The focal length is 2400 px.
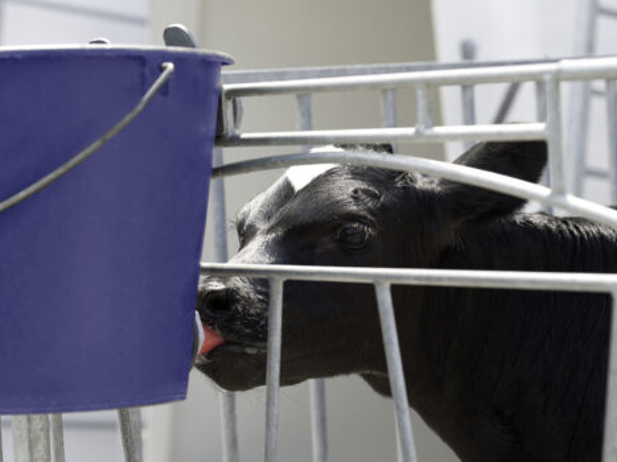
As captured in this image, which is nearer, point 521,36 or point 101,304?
point 101,304

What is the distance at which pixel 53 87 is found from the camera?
374 centimetres

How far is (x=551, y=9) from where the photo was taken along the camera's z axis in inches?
468

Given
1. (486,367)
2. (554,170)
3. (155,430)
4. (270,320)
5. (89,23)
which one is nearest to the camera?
(554,170)

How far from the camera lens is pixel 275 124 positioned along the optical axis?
8.45 metres

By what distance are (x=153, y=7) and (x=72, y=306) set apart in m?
4.29

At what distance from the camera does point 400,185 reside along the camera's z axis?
5.76 meters

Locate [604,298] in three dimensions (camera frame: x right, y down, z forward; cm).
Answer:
(72, 17, 587)

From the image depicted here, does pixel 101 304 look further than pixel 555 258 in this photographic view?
No

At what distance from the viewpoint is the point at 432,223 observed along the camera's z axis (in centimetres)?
574

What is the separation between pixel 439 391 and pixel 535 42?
5.77 meters

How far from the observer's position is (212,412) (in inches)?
305

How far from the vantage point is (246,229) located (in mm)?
5802

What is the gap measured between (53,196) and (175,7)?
4.40m

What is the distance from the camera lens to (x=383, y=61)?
8959 mm

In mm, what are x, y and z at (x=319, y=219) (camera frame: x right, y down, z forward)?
(24, -25, 5422)

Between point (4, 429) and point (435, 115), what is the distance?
309 centimetres

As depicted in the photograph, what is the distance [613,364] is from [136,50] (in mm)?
929

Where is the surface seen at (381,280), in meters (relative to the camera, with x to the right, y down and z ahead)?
(0.12, 0.08, 3.88)

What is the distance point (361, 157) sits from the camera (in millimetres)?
4035

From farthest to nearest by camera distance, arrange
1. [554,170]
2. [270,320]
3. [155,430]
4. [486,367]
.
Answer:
[155,430]
[486,367]
[270,320]
[554,170]

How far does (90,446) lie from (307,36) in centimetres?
245

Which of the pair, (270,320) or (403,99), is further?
(403,99)
